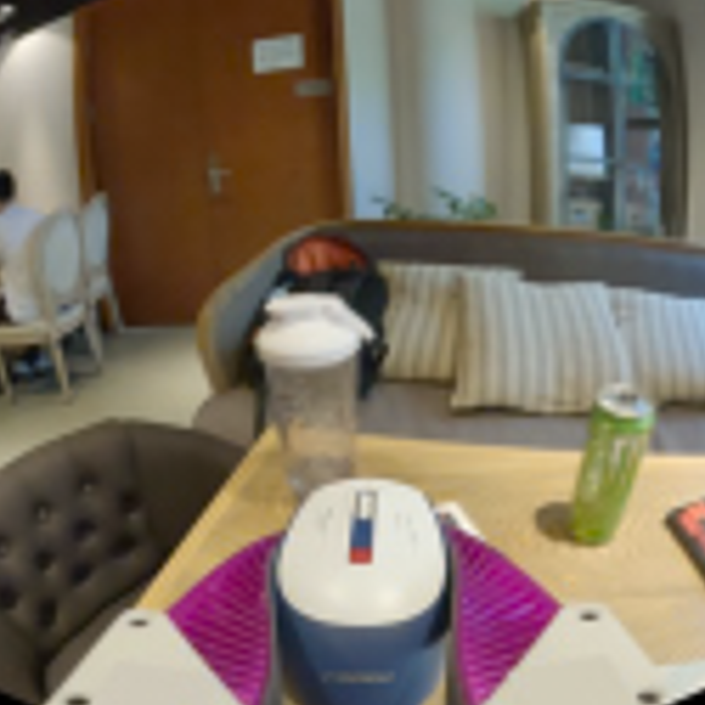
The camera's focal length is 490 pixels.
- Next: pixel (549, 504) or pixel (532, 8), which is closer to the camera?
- Pixel (549, 504).
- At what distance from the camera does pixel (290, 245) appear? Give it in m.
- 1.57 m.
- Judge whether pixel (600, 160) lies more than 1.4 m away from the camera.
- Yes.
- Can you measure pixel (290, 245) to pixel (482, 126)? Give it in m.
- 1.63 m.
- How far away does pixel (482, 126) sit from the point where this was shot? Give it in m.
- 2.53 m.
